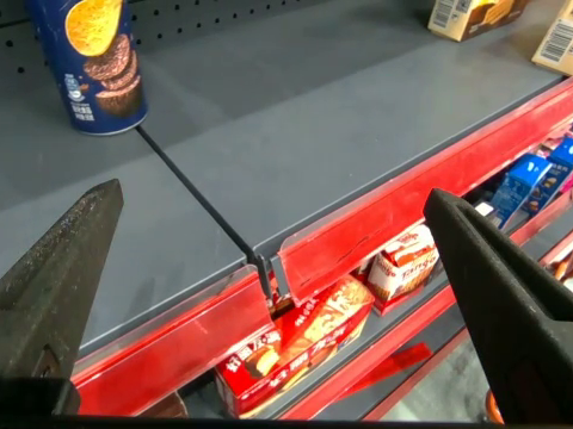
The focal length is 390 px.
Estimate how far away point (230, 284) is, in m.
0.21
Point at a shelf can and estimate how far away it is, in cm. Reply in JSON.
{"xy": [93, 66], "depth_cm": 25.9}
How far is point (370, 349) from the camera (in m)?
0.62
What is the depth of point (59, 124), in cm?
31.0
